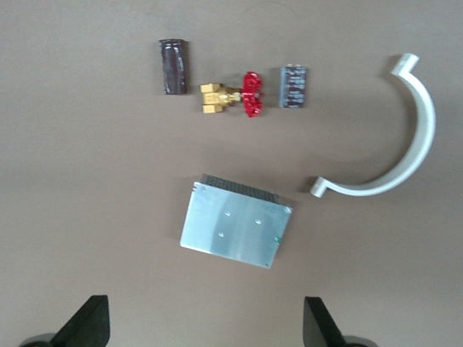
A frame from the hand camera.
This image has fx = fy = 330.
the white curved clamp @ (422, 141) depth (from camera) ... 406 millimeters
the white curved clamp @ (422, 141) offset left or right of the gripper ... 252 millimeters to the right
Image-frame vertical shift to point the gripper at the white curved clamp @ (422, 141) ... up
